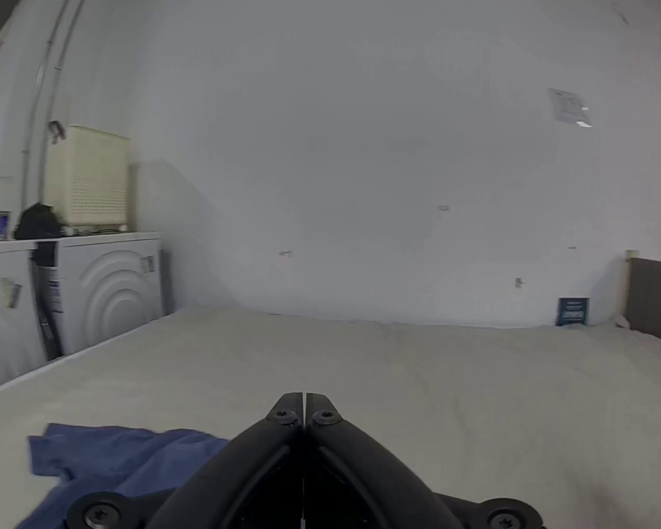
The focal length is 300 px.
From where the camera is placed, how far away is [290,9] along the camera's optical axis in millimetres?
1105

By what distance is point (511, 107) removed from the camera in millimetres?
1001

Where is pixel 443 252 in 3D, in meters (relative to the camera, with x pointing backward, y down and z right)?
(-1.120, -0.047, 0.446)

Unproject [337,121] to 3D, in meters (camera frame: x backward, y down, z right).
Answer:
(-1.143, -0.594, 0.035)

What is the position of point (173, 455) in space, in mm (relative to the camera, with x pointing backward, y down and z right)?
(-336, 283, -225)

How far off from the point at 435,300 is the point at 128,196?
5.454ft

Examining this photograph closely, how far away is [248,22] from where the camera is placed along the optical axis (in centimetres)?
114.8

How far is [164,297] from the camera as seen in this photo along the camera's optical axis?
4.564 ft

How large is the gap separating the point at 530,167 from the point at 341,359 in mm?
1064

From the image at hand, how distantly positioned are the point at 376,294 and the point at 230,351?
0.63m

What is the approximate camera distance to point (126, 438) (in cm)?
36.0

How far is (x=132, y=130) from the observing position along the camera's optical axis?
1335mm

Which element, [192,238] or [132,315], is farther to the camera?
[192,238]

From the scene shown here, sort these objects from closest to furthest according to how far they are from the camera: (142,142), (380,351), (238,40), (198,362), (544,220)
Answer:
1. (198,362)
2. (380,351)
3. (544,220)
4. (238,40)
5. (142,142)

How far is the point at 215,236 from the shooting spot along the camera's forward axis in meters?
1.30

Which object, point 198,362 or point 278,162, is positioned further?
point 278,162

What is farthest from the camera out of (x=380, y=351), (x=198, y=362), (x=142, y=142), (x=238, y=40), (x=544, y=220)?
(x=142, y=142)

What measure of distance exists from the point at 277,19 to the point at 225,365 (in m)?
1.53

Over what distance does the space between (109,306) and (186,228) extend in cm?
55.3

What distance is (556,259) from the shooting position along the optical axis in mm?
1030

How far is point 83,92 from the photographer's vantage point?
1290 millimetres

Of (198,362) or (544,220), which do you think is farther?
(544,220)

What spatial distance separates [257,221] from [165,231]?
0.53 meters
